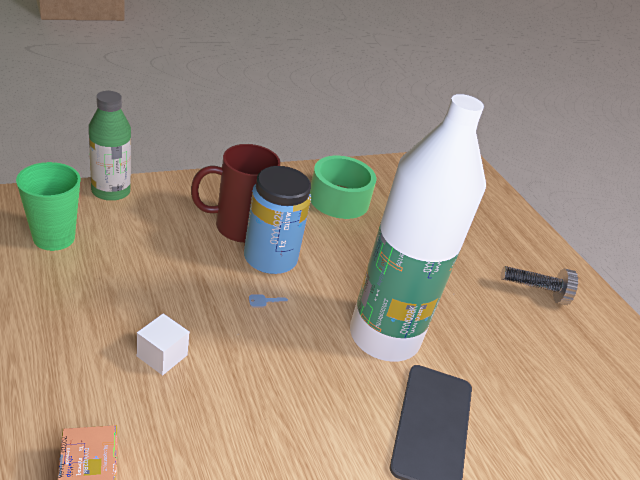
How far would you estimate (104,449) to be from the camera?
57.8 cm

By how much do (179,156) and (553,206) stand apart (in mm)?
1388

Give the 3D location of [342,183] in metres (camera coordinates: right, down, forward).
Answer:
(0.034, -0.087, 1.023)

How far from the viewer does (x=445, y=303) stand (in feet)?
2.83

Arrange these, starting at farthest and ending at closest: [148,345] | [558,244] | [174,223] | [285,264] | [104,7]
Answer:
1. [104,7]
2. [558,244]
3. [174,223]
4. [285,264]
5. [148,345]

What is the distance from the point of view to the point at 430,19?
12.560ft

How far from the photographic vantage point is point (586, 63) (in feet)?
12.26

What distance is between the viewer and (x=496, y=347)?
816mm

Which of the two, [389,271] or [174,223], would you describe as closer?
[389,271]

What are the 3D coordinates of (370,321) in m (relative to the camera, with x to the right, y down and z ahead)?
(0.056, 0.091, 0.745)

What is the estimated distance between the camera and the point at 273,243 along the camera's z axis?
0.81 m

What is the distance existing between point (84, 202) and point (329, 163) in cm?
35.0

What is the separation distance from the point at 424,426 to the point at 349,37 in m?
2.98

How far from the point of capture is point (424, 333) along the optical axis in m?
0.76

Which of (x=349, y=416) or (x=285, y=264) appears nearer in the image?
(x=349, y=416)

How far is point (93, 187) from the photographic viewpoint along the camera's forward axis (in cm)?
89.4

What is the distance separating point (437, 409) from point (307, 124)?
2.04 meters
